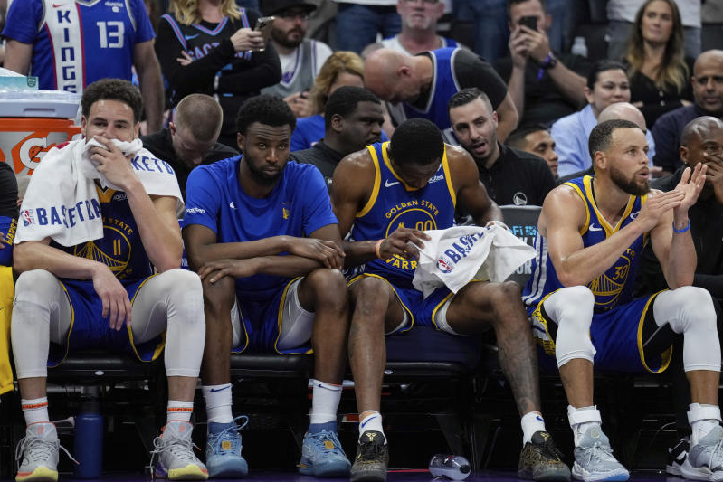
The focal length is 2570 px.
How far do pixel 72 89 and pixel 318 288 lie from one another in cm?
342

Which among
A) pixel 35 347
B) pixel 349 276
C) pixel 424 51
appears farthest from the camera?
pixel 424 51

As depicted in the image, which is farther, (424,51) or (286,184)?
(424,51)

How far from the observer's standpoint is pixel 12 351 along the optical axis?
34.2ft

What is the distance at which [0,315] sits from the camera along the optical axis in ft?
33.6

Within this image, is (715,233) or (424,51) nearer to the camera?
(715,233)

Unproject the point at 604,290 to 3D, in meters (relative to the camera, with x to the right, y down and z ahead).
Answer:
(1.09, 0.22, 11.57)

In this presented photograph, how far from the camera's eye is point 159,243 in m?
10.6

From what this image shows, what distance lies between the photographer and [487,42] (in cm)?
1879

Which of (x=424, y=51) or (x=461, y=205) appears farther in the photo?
(x=424, y=51)

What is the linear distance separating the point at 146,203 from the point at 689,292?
2.32 metres

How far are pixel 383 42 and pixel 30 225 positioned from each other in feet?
26.1

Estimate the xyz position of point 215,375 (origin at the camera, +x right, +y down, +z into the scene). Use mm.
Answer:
(-599, 554, 10590)

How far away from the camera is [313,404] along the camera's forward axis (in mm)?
10802

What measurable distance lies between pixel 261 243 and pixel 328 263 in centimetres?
31

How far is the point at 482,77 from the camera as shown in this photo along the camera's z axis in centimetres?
1523

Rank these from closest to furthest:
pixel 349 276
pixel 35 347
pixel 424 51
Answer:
pixel 35 347 < pixel 349 276 < pixel 424 51

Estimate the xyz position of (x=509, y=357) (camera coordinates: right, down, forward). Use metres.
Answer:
(0.63, 0.49, 10.89)

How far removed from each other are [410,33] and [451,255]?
21.5 ft

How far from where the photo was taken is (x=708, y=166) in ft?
40.4

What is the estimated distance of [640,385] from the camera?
12.4 metres

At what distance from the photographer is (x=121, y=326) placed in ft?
34.7

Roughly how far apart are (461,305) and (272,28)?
22.1 feet
